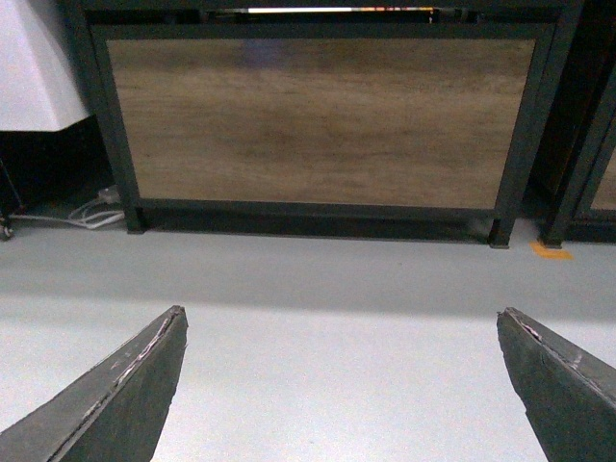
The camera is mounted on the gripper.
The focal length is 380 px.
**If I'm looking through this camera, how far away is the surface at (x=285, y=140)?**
The surface at (x=285, y=140) sits about 0.949 m away.

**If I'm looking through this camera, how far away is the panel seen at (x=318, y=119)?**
The panel seen at (x=318, y=119) sits about 0.918 m away.

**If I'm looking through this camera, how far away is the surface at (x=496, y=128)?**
The surface at (x=496, y=128) sits about 0.895 m away.

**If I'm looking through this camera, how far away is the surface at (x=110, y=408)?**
The surface at (x=110, y=408) sits about 0.068 m away.

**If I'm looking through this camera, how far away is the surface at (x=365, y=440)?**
The surface at (x=365, y=440) sits about 0.604 m away.

